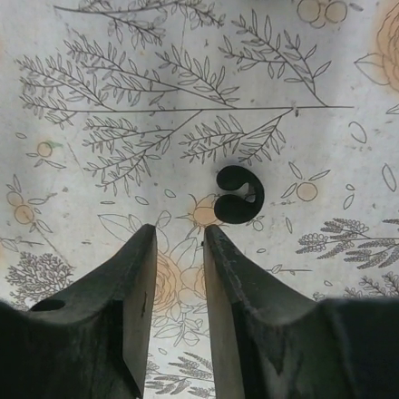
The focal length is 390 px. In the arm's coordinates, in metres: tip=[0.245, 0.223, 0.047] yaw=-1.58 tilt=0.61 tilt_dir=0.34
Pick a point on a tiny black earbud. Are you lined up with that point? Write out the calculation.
Tiny black earbud: at (239, 193)
Spot straight below the gripper: (201, 195)
Error right in the image ≈ 0.018 m
Error up in the image ≈ 0.002 m
Image right, in the arm's axes = (cos(yaw), sin(yaw)) = (cos(-1.58), sin(-1.58)) = (-0.009, -1.000)
Image up, in the arm's axes = (-sin(yaw), cos(yaw)) = (1.000, -0.009)
Move = error right × image right + error up × image up = 0.018 × (-0.009, -1.000) + 0.002 × (1.000, -0.009) = (0.002, -0.018) m
Target = tip + move = (0.245, 0.223) + (0.002, -0.018) = (0.247, 0.205) m
Distance to move = √(0.002² + (-0.018)²) = 0.018 m
Lined up (within 0.02 m)? 0.018 < 0.02, so yes
